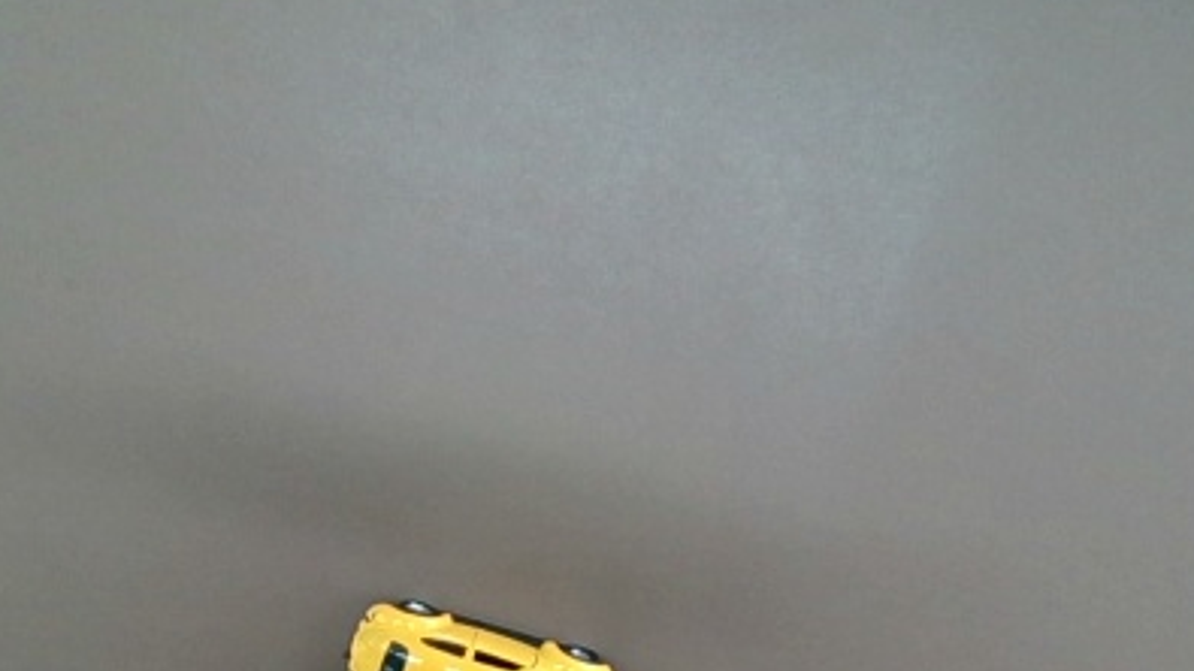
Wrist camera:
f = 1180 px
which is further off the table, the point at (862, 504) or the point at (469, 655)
The point at (469, 655) is higher.
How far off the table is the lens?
The camera is at 46.7 centimetres.
